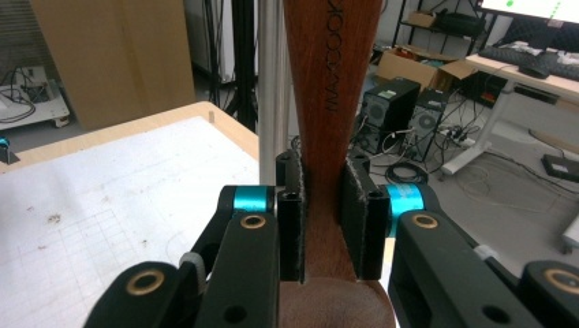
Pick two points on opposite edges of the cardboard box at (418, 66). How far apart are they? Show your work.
True size: about 71.1 cm
Edges: (382, 58), (464, 78)
Size in the image = sqrt((464 - 382)^2 + (78 - 58)^2) = 84 px
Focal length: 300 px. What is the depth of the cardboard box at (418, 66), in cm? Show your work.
Depth = focal length * true size / size in the image = 300 * 71.1 / 84 = 253.9 cm
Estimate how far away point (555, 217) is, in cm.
144.3
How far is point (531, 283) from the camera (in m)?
0.05
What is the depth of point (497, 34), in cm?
245.8
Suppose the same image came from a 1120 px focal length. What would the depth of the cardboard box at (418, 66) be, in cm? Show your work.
Depth = focal length * true size / size in the image = 1120 * 71.1 / 84 = 948.0 cm
